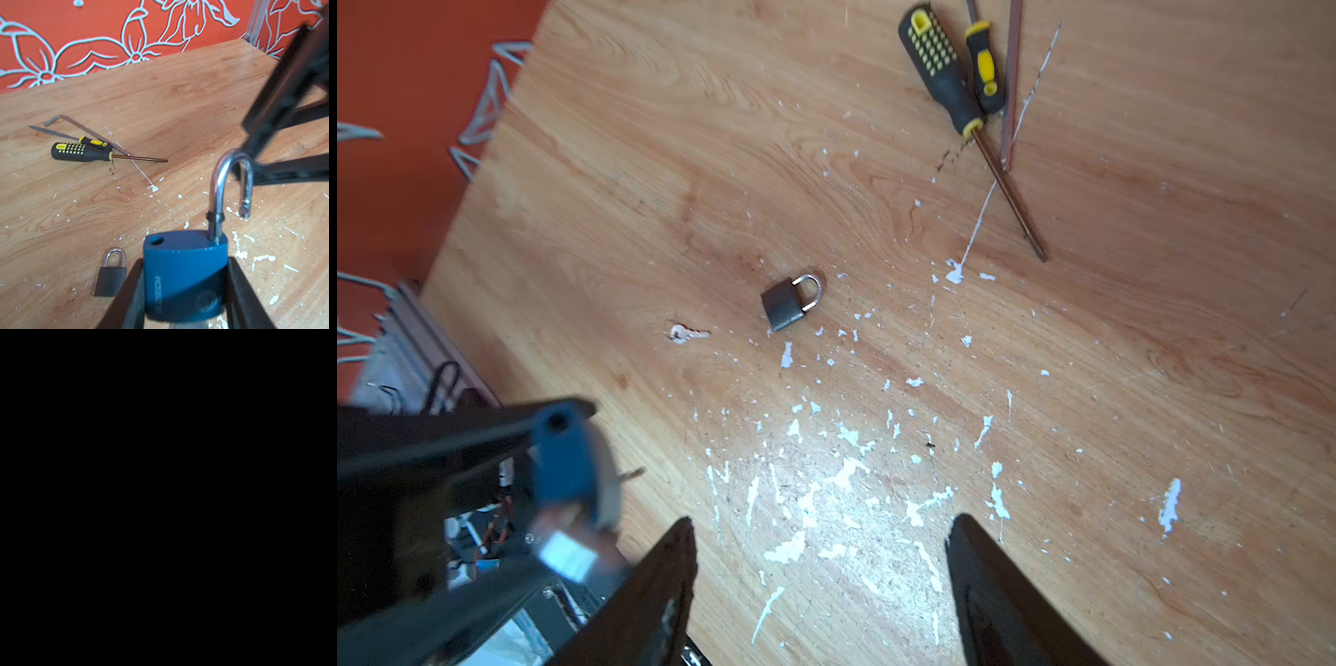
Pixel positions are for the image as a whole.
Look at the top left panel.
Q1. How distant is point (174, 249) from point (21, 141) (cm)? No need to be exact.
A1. 41 cm

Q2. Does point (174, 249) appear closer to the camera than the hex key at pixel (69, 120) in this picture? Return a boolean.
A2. true

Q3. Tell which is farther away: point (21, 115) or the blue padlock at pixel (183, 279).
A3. point (21, 115)

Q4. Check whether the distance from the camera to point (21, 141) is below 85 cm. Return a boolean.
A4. true

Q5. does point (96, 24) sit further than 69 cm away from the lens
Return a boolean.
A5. false

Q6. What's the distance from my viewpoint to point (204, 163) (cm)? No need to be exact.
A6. 36 cm

